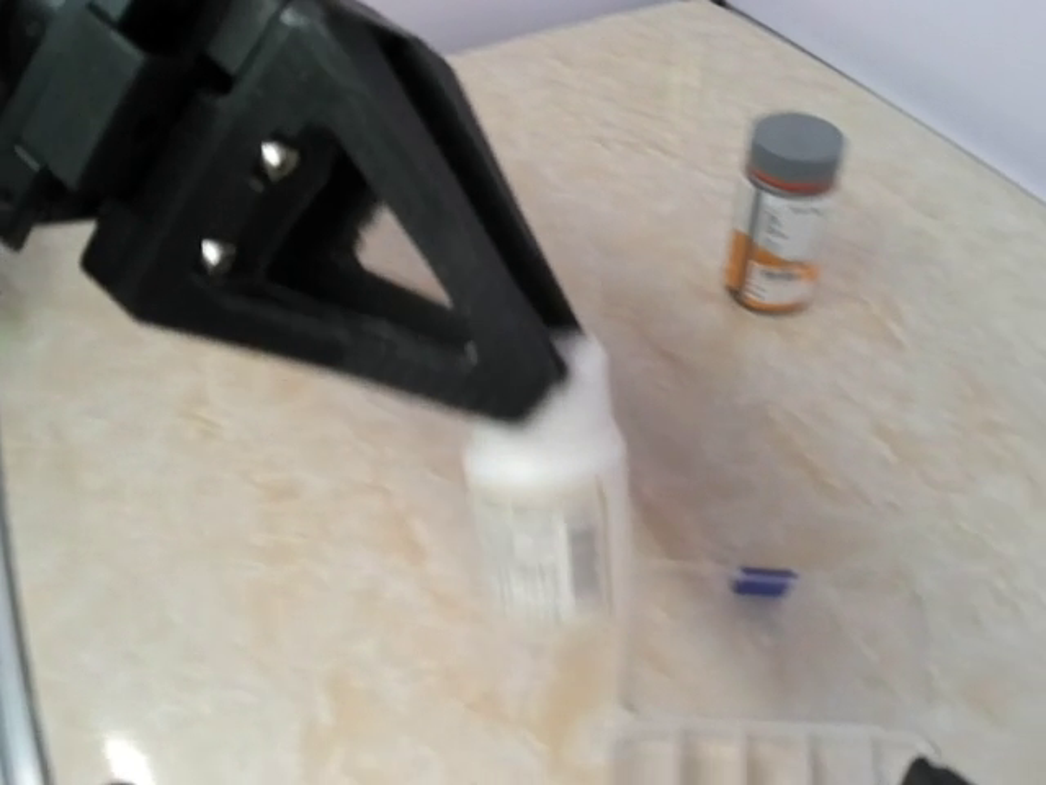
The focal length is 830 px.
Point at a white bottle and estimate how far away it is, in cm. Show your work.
Position in the image: (546, 475)
Edge pixels: (469, 491), (626, 469)
Apparent size = √((626 - 469)² + (491 - 469)²) = 159 px
Physical size ≈ 3.1 cm
Depth = focal length · physical size / apparent size = 830 · 3.1 / 159 = 16.2 cm
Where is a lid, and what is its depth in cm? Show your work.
Position in the image: (796, 148)
Edge pixels: (750, 150), (842, 150)
Apparent size = 842 - 750 = 92 px
Physical size ≈ 4.8 cm
Depth = focal length · physical size / apparent size = 830 · 4.8 / 92 = 43.3 cm
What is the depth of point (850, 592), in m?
0.355
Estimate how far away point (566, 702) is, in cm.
32.9
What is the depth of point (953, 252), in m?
0.515
